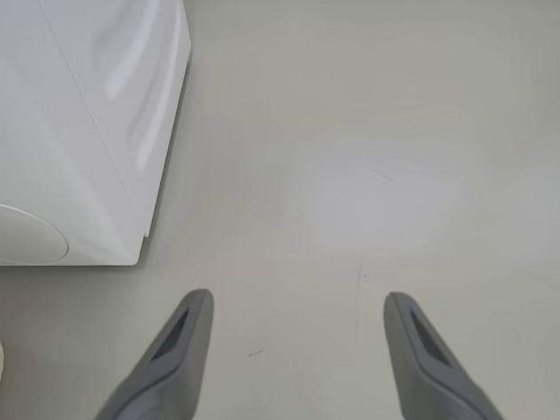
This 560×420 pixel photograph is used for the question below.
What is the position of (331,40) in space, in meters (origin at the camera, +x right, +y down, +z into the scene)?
(0.081, -0.272, 0.713)

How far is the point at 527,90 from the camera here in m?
0.614

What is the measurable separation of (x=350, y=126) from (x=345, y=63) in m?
0.142

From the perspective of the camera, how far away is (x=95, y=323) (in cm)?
41.9

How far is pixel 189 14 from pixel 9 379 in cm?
63.9

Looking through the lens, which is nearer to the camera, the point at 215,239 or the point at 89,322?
the point at 89,322

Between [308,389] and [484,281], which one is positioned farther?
[484,281]

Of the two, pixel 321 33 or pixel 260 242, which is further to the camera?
pixel 321 33

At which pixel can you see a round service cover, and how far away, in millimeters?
[3,232], 390 millimeters

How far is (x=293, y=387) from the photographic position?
0.375 m

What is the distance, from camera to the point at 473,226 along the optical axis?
0.474 meters

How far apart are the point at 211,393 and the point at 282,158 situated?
29.0cm

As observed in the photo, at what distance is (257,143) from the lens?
0.568 m

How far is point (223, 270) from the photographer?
0.451 meters

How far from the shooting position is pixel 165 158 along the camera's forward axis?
53.1 cm

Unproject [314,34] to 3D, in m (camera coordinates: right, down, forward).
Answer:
(0.055, -0.283, 0.722)

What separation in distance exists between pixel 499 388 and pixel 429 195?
8.59 inches

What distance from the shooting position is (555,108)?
23.17 inches
